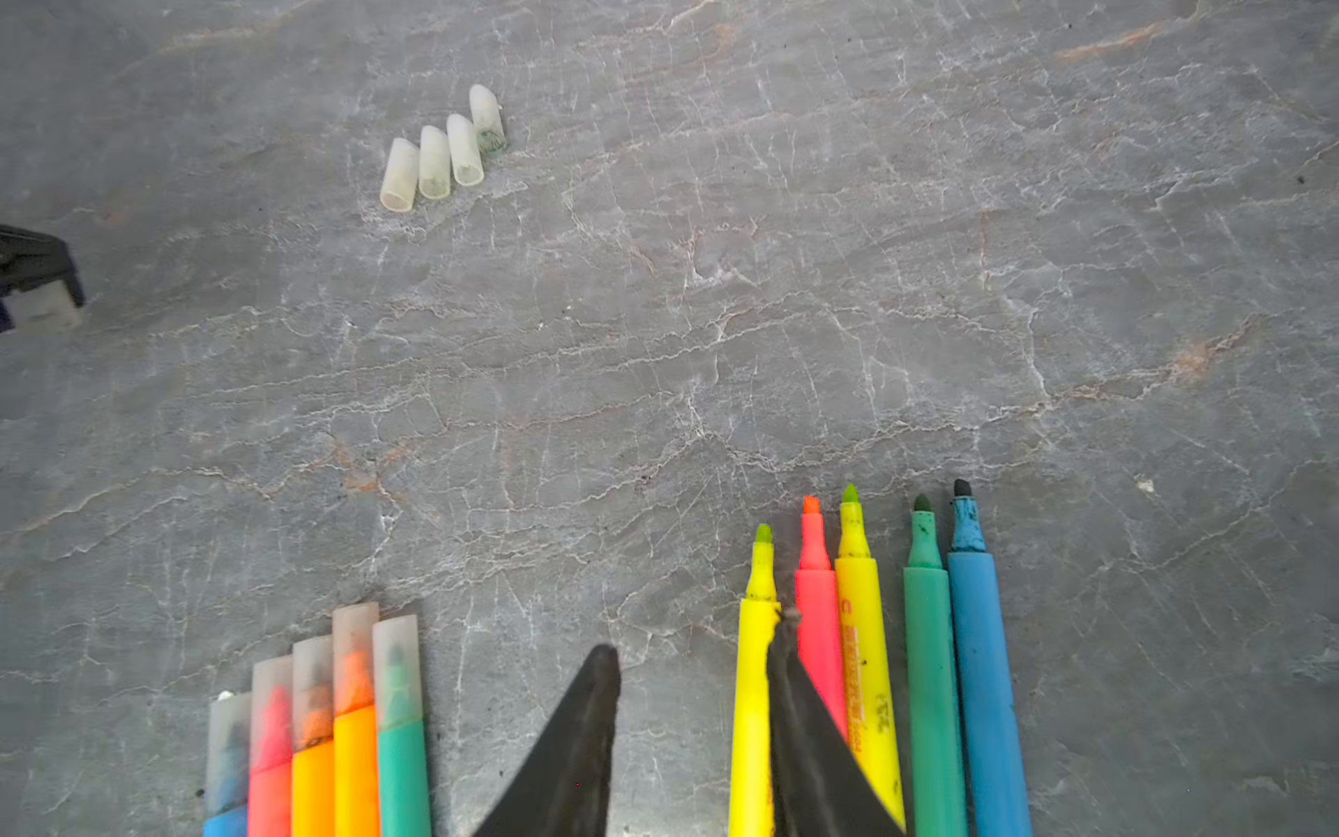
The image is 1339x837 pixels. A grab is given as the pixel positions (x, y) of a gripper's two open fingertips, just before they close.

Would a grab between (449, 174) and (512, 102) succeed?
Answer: No

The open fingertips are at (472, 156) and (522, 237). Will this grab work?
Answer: No

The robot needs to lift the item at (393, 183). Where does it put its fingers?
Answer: [[410, 128], [481, 207]]

